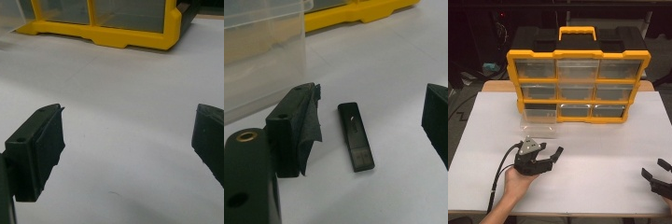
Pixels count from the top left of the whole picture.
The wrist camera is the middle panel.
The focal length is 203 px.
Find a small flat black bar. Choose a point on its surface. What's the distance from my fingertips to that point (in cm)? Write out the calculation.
Where the fingertips would meet: pixel (369, 103), depth ≈ 10.8 cm
Small flat black bar: pixel (356, 137), depth ≈ 16.2 cm
Forward = object depth − fingertip depth = 16.2 − 10.8 = 5.4 cm
Right of the fingertips ≈ -0.8 cm
Down from the fingertips ≈ 2.5 cm
Total distance = √(forward² + right² + down²) = √(5.4² + (-0.8)² + 2.5²) = 6.0 cm
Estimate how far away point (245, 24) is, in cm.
11.1
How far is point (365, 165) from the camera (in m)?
0.150
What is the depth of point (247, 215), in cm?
4.6
